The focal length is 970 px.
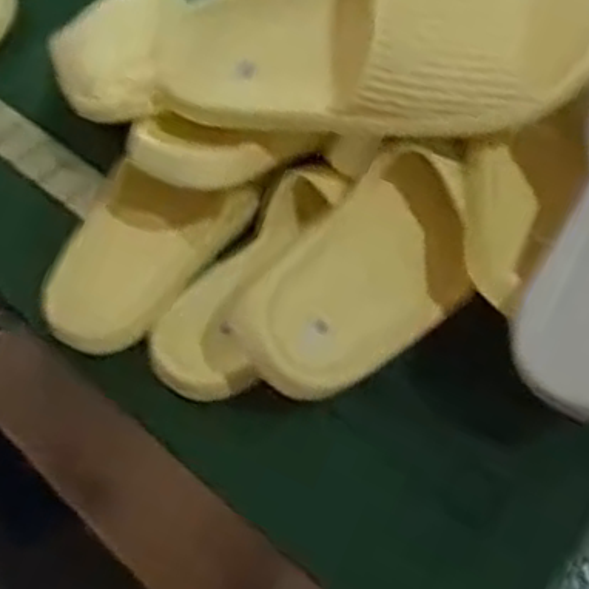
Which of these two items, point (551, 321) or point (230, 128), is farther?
point (230, 128)

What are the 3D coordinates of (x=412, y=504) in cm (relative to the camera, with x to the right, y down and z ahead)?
(6.7, 12.0, 57.8)

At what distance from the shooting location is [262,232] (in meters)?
0.638

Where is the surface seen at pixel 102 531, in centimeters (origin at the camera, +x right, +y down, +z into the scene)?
(-11.2, 13.6, 56.7)

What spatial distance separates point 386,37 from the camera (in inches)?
20.12

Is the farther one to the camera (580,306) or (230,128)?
(230,128)

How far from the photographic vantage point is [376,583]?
0.571 meters

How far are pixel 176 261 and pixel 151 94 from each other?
0.110 metres

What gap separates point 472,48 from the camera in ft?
1.705

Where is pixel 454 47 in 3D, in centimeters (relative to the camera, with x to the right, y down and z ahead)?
(8.5, -13.2, 51.8)

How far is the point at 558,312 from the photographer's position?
1.693 ft

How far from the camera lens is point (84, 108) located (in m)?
0.622

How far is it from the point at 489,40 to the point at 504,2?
0.072ft

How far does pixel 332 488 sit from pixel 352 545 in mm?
34

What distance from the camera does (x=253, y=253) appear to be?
62.8cm

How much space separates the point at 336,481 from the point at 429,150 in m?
0.207

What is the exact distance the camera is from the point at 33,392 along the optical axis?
23.75 inches

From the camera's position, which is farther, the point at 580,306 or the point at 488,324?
the point at 488,324

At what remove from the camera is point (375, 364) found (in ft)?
1.858

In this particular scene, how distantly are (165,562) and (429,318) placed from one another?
0.208 meters

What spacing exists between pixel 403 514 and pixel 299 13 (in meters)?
0.304
